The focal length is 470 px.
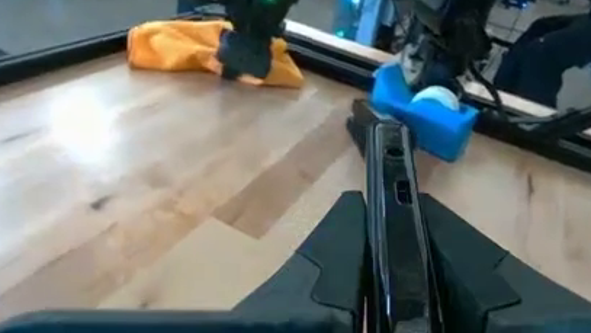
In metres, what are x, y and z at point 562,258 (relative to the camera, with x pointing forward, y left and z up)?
(0.395, -0.233, -0.080)

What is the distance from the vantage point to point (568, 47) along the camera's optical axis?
2.08m

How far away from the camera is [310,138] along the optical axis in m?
0.50

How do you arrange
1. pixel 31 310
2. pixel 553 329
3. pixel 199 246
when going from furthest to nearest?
1. pixel 199 246
2. pixel 31 310
3. pixel 553 329

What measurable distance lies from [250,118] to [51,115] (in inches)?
7.44

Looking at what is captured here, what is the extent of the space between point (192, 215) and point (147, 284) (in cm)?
7.2

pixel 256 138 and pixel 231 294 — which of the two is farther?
pixel 256 138

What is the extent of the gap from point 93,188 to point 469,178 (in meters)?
0.35

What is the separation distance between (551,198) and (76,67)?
545mm

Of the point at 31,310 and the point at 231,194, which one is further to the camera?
the point at 231,194

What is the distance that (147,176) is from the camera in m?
0.40

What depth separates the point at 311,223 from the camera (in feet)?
1.26

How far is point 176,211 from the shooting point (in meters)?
0.37

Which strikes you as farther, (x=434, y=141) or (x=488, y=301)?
(x=434, y=141)

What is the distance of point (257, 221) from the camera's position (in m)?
0.38

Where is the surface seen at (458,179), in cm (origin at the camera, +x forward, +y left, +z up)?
(47.8, -17.0, -1.4)

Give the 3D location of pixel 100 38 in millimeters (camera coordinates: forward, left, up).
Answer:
(588, 237, 157)

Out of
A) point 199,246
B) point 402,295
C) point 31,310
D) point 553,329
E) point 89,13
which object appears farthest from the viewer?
point 89,13

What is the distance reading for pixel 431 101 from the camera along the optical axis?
0.50m

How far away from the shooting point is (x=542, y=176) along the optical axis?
0.51 m

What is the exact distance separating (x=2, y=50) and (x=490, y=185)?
2610 millimetres

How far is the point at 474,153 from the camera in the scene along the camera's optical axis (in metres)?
0.53

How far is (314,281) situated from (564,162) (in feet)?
1.88
